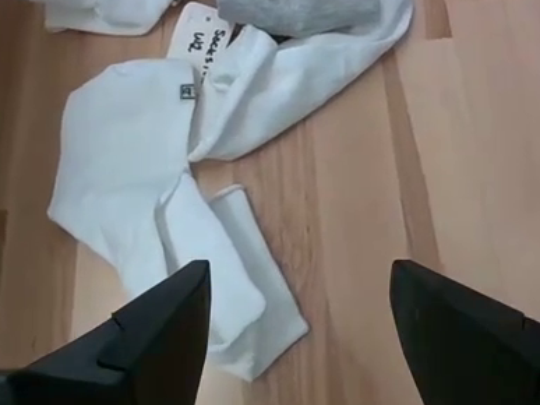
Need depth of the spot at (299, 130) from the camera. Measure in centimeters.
26 cm

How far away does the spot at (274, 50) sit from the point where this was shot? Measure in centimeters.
25 cm

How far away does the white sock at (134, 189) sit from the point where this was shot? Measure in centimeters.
24 cm

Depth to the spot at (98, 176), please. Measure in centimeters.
25 cm

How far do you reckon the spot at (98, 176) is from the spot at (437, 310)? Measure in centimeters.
21 cm

